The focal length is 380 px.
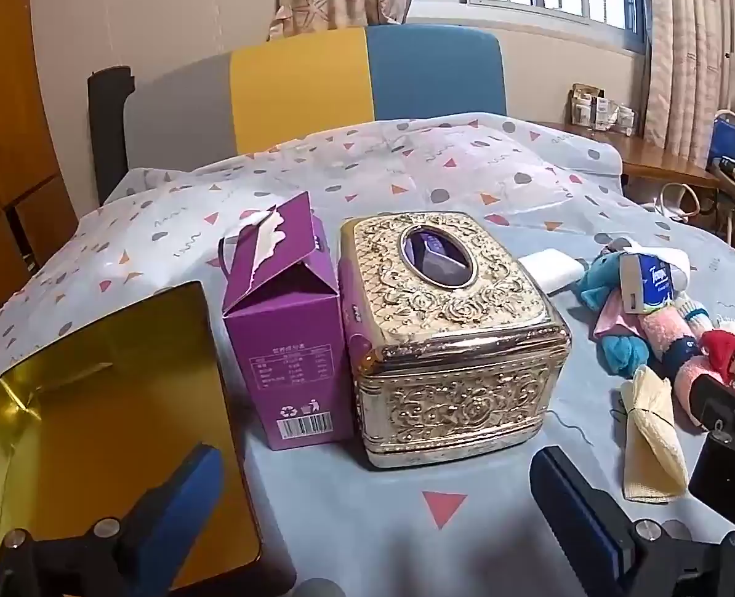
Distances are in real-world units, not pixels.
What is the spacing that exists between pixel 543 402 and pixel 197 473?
19.8 cm

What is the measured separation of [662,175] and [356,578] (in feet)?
3.75

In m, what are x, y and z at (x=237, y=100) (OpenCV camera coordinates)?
(-0.357, -0.554, 0.900)

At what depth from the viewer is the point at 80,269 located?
1.632 feet

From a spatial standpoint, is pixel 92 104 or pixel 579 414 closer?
pixel 579 414

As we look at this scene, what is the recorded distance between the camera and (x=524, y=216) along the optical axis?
0.51 m

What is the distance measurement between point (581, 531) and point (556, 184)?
0.60 m

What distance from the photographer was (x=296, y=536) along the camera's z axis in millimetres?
187

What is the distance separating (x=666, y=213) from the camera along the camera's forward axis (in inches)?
33.31

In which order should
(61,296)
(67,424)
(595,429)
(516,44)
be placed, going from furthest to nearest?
(516,44)
(61,296)
(67,424)
(595,429)

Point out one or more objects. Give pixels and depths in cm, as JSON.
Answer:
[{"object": "open gold-lined tin", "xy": [90, 418], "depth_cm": 26.7}, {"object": "purple carton", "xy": [287, 338], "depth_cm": 19.1}]

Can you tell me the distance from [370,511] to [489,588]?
0.09 m

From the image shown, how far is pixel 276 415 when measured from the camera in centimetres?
22.0

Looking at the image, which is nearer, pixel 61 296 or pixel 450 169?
pixel 61 296

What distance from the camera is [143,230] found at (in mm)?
558

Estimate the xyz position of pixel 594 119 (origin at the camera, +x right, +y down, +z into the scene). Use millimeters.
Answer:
(843, -702, 1124)

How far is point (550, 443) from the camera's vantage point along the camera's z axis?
224mm

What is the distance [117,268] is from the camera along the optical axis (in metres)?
0.50
